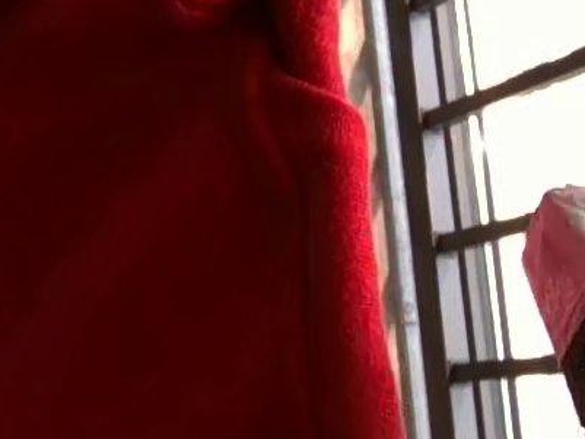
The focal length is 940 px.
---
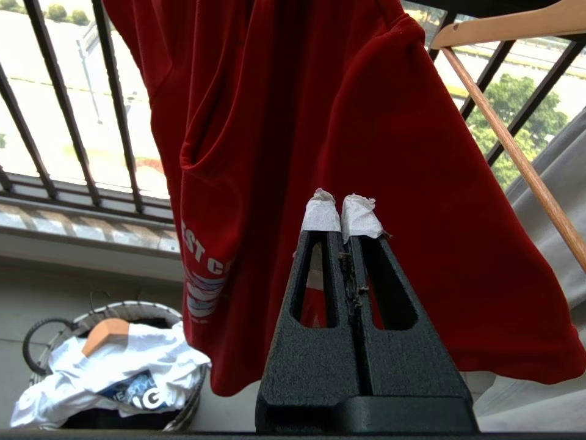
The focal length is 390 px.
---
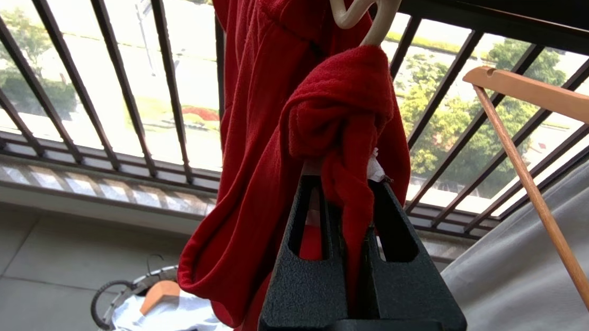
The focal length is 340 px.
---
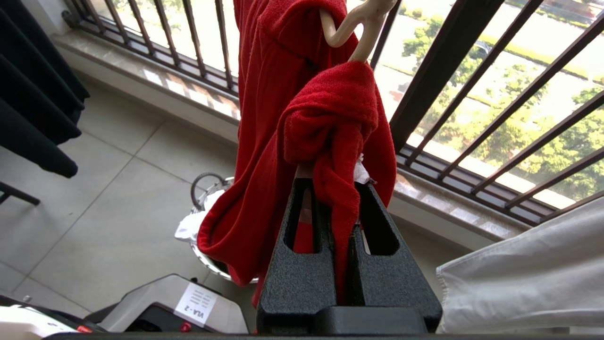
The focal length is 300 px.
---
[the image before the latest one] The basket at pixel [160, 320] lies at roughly 0.926m from the camera.
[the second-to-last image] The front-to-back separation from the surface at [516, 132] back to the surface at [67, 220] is 0.546m.
